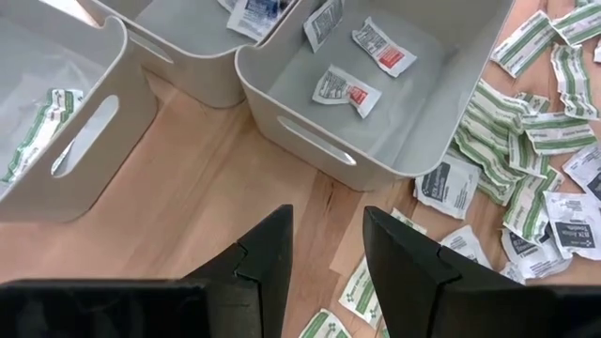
Find the distance between the spot at x=148, y=99 and the camera. Measure in cm. Leave out the unit.
22.5
Find the distance between the spot at x=565, y=37 and the camera. Measure in cm. Leave out the unit.
31.8
Find the distance between the spot at x=390, y=219 and the camera. Measure in cm. Leave out the unit.
9.4
Find the distance between the spot at x=66, y=269 and the camera. Measure in cm. Leave out the unit.
20.9
Find the distance between the spot at x=257, y=23 and the camera. Measure in cm. Leave out the unit.
26.9
